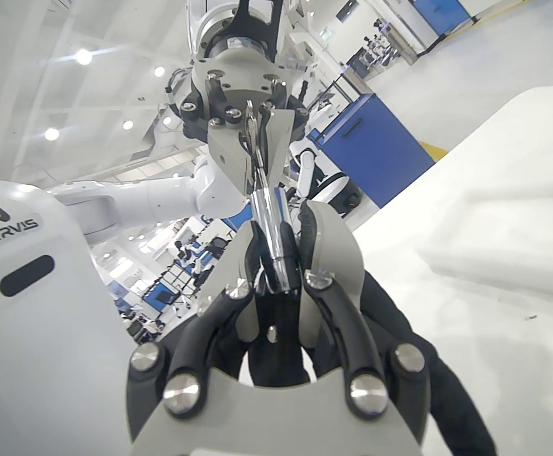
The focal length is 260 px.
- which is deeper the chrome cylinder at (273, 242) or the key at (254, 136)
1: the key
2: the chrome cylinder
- 1
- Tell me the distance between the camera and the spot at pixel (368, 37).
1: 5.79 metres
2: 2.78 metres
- 1
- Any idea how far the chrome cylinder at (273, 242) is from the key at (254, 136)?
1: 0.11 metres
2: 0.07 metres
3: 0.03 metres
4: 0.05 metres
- 2
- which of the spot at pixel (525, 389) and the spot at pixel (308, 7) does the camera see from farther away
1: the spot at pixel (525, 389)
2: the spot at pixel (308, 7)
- 2
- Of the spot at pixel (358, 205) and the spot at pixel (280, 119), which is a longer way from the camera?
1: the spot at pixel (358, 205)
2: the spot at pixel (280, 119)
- 1
